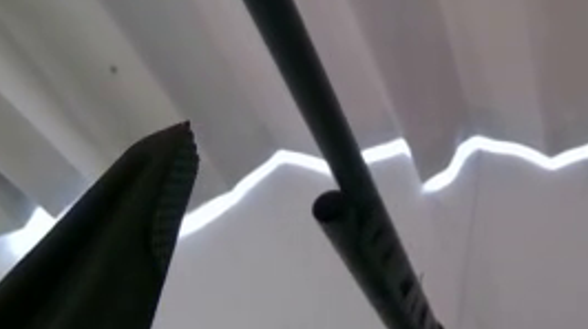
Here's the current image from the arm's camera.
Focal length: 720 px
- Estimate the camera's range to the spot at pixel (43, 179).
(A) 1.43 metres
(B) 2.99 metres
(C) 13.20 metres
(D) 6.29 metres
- (A)
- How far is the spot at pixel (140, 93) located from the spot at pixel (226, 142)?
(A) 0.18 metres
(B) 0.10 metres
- (A)
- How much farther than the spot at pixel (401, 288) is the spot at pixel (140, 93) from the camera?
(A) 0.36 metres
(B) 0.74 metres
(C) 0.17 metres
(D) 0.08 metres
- (B)
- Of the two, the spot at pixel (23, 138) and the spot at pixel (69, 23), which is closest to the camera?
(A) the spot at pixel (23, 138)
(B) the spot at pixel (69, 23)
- (B)
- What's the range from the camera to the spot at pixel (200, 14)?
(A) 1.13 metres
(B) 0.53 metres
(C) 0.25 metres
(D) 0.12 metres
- (A)
